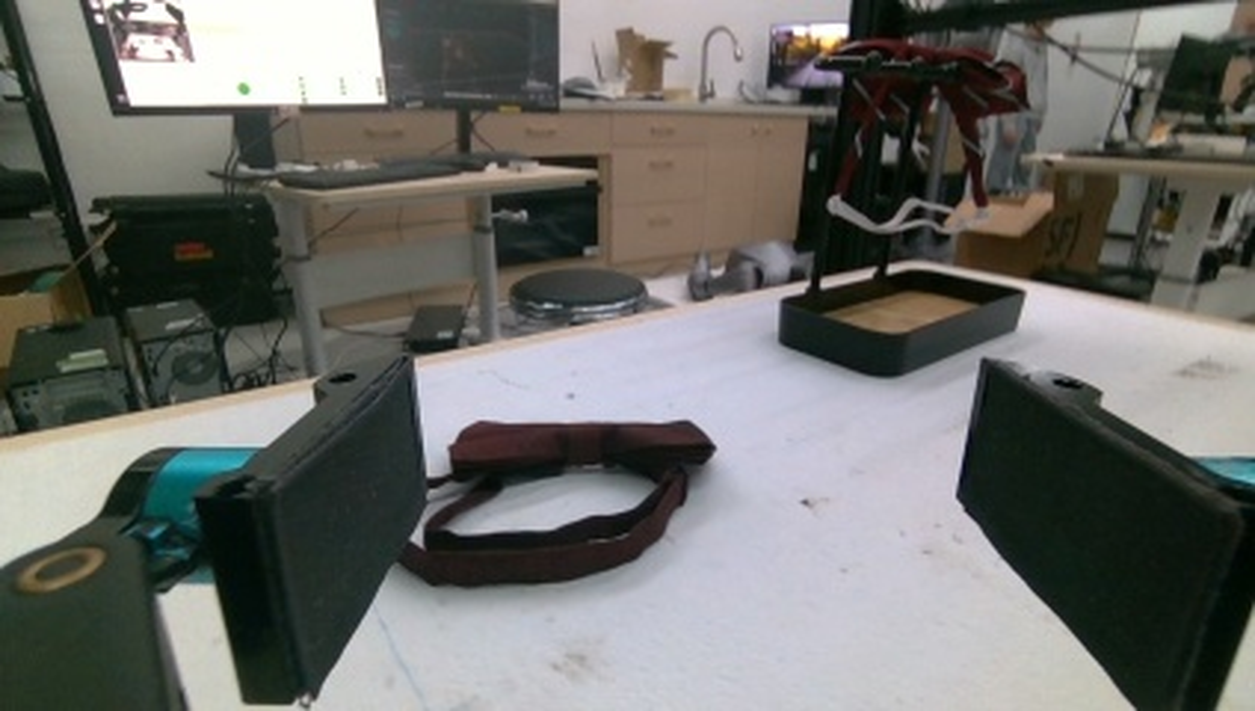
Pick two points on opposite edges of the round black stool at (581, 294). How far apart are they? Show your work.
Actual size ≈ 30.0 cm
Edge pixels: (510, 294), (646, 294)
Size in the image = 646 − 510 = 136 px
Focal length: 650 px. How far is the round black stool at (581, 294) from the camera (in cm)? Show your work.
Depth = focal length × actual size ÷ size in the image = 650 × 30.0 ÷ 136 = 143.4 cm
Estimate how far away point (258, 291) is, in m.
2.375
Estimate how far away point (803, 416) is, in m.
0.357
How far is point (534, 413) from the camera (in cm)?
35.5
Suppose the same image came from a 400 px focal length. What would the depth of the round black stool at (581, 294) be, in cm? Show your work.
Depth = focal length × actual size ÷ size in the image = 400 × 30.0 ÷ 136 = 88.2 cm
